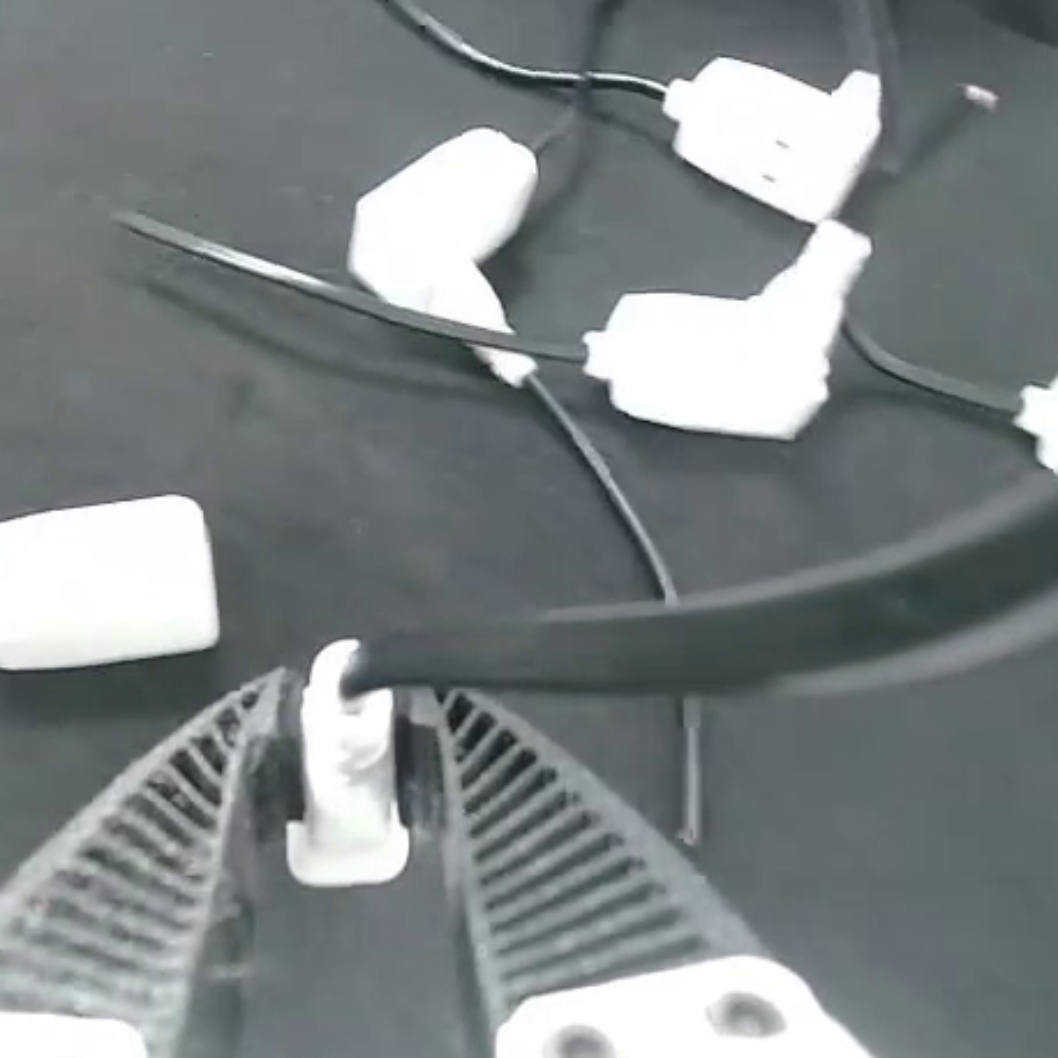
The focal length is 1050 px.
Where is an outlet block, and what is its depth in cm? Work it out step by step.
Pixel: (84, 585)
Edges: (64, 511), (85, 667)
Size in the image = √((85 − 64)² + (667 − 511)²) = 157 px
True size ≈ 3.3 cm
Depth = focal length × true size / size in the image = 1050 × 3.3 / 157 = 22.1 cm
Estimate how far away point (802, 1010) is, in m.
0.076
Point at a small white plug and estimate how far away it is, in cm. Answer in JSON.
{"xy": [345, 788], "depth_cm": 12.3}
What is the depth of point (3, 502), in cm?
24.3
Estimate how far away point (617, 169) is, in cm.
31.4
